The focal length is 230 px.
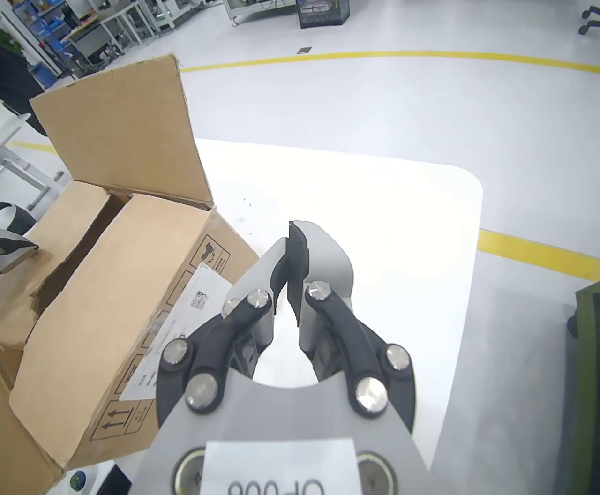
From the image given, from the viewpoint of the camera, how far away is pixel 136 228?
236 mm

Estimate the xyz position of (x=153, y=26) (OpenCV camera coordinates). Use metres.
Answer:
(-2.294, -3.726, 3.569)

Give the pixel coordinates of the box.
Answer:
(117,290)

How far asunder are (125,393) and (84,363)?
42mm

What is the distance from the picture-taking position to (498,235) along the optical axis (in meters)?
0.852

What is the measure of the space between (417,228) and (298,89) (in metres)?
1.875

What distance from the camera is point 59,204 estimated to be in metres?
0.313

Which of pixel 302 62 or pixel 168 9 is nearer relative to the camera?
pixel 302 62

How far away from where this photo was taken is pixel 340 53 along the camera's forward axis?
1884mm

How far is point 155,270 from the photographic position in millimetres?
201

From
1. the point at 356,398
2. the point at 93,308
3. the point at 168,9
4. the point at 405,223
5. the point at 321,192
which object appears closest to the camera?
the point at 356,398

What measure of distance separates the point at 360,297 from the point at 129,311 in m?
0.254

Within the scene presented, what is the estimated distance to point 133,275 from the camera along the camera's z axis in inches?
8.12

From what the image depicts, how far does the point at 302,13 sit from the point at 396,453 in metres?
3.286

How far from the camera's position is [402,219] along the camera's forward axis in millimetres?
330

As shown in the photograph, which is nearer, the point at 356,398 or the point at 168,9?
the point at 356,398

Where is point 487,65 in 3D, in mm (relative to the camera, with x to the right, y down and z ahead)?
(1413, -1237, 1387)

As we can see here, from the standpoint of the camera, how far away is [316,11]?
2143 millimetres
